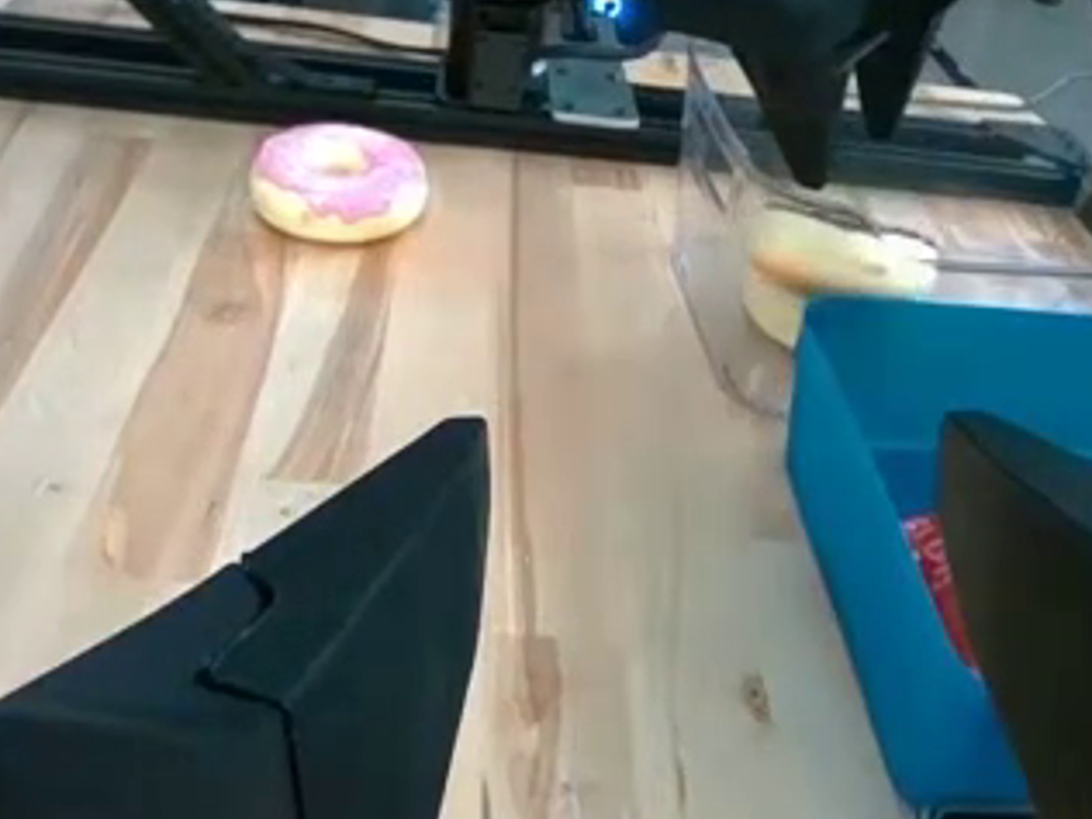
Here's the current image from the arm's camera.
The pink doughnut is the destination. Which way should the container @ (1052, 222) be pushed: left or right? left
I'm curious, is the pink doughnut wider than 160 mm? no
